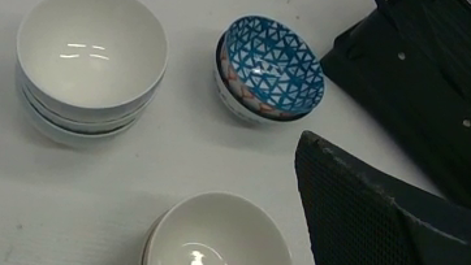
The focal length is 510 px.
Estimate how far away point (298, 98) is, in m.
0.532
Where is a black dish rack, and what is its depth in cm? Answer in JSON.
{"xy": [430, 63], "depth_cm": 52.8}
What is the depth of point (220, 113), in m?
0.541
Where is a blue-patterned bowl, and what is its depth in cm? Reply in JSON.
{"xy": [276, 68], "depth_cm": 55.8}
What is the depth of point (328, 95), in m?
0.609
